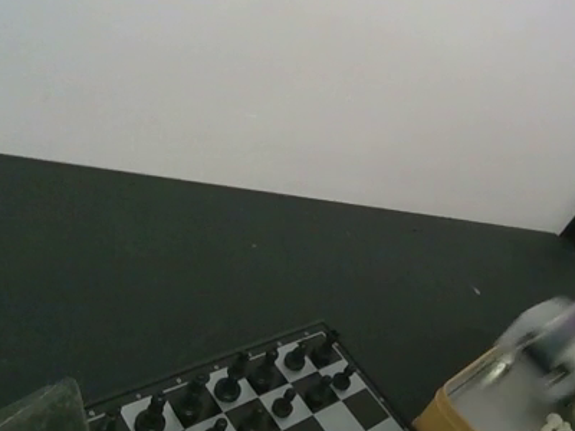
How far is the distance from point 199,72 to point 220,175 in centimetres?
13.6

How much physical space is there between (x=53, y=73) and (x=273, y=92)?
0.719 feet

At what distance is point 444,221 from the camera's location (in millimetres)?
804

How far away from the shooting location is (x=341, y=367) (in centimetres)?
48.0

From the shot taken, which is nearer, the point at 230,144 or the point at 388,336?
the point at 388,336

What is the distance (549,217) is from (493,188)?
0.548 ft

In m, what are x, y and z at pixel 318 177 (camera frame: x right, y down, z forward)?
(0.041, -0.049, 0.728)

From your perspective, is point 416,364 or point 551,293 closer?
point 416,364

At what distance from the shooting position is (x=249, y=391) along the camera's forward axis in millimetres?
426

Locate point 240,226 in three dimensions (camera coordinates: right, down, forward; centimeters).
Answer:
(-4.9, 1.2, 62.0)

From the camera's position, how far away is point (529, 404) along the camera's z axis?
1.775 feet

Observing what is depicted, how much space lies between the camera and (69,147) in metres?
0.613

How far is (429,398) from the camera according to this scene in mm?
501

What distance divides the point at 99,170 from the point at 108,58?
0.391ft

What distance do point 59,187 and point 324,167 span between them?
0.308m

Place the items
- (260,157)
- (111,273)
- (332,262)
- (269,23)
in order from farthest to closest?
1. (260,157)
2. (332,262)
3. (269,23)
4. (111,273)

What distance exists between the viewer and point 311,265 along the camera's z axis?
0.606 m

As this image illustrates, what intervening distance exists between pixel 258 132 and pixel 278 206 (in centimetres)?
8.9

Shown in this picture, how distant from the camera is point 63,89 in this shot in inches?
22.54

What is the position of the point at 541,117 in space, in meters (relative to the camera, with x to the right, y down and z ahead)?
(0.359, -0.140, 0.768)

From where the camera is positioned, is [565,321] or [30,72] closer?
[565,321]

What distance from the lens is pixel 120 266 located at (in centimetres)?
51.0

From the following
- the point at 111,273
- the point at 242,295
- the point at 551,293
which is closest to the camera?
the point at 111,273
